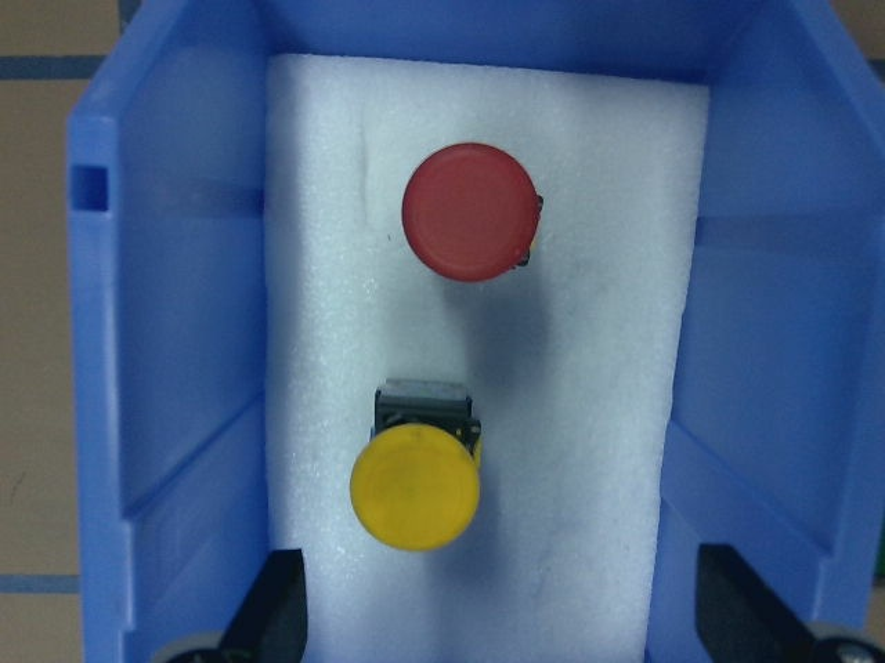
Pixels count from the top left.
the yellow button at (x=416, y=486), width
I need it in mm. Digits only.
38
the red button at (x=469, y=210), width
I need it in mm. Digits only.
38
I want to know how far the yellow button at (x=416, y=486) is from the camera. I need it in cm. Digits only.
19.5
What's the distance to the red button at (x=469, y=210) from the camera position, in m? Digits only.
0.175
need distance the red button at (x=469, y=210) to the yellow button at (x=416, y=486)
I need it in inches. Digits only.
3.3
